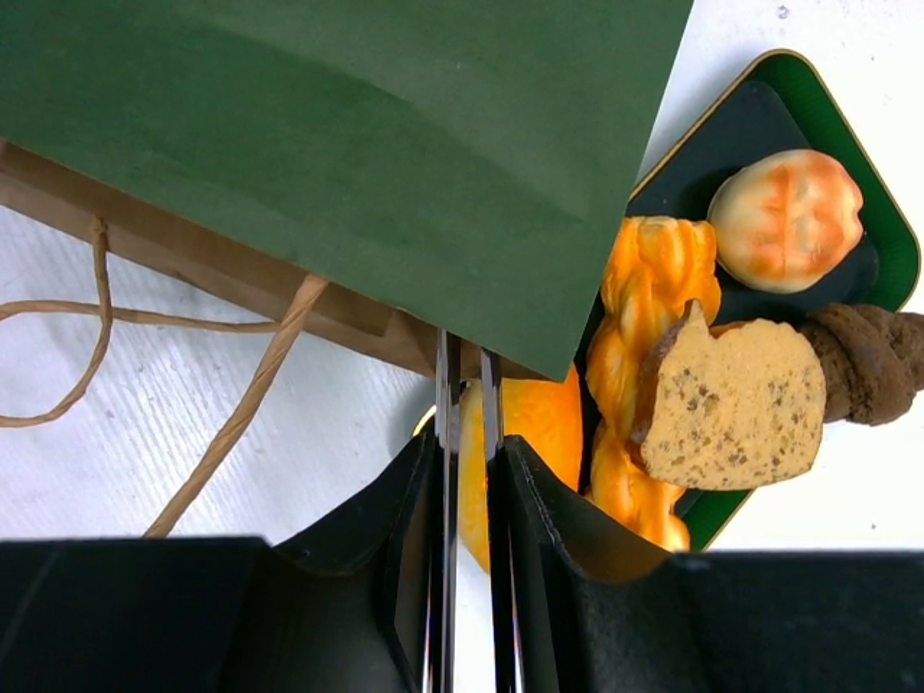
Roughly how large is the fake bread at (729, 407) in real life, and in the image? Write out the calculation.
Real size ≈ 8.2 cm
Opposite edges: (715, 489), (744, 324)
Apparent size = sqrt((744 - 715)^2 + (489 - 324)^2) = 168 px
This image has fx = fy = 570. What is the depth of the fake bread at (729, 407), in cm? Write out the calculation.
Depth = focal length * real size / apparent size = 570 * 8.2 / 168 = 27.8 cm
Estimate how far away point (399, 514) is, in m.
0.092
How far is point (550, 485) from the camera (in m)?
0.107
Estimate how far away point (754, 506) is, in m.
0.364
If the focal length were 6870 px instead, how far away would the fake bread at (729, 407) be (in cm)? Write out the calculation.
Depth = focal length * real size / apparent size = 6870 * 8.2 / 168 = 335.3 cm
